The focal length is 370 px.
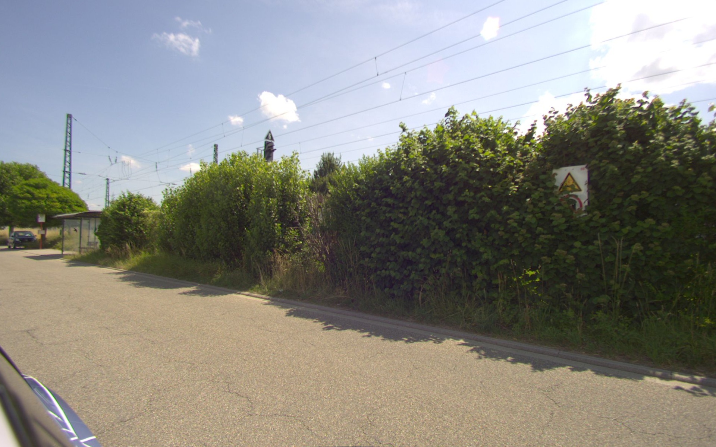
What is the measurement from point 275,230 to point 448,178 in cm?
474

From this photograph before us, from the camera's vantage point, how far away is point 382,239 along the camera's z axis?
6.83m

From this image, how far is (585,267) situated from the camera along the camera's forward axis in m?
5.30

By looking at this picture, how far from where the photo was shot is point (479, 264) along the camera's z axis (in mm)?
5993

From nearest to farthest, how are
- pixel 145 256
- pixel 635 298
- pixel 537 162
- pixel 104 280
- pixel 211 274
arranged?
1. pixel 635 298
2. pixel 537 162
3. pixel 211 274
4. pixel 104 280
5. pixel 145 256

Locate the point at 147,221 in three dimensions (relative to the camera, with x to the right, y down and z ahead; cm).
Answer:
(-872, -3, 1585)

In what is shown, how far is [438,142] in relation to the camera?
696cm

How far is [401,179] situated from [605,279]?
12.2ft

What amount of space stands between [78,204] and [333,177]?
3393 centimetres

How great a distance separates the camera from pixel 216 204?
10921 mm

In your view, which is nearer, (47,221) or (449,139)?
(449,139)

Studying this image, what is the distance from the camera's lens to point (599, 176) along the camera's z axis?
5.48m

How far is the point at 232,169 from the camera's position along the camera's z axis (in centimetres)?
1119

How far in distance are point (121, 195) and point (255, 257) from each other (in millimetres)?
11871

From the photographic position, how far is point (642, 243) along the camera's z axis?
16.3 ft

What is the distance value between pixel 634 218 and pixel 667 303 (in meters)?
1.33

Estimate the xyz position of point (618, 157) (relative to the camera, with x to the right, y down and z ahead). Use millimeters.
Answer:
(3691, -867, 5152)

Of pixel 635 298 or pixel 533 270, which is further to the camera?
pixel 533 270

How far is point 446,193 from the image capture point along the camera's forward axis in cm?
662

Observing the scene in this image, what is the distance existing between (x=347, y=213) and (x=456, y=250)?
9.00 feet

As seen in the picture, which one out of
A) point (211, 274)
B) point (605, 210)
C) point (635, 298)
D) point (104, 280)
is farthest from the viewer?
point (104, 280)

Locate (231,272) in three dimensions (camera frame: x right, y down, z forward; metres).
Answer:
(-3.51, 1.42, 10.78)

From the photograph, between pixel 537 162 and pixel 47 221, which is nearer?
pixel 537 162
